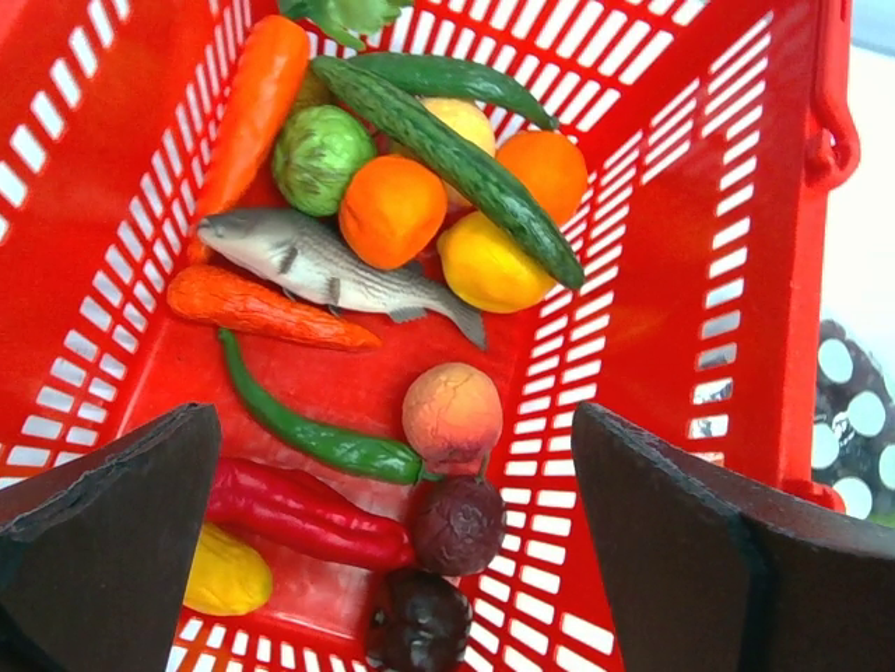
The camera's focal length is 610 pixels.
The TCP must translate sideways to align with the lemon at (497, 279), by 6 cm right.
The approach depth from the fingertips to the orange at (393, 202) is about 22 cm.
Projected onto the approach axis, the distance from the fingertips to the lemon at (497, 279) comes to 21 cm.
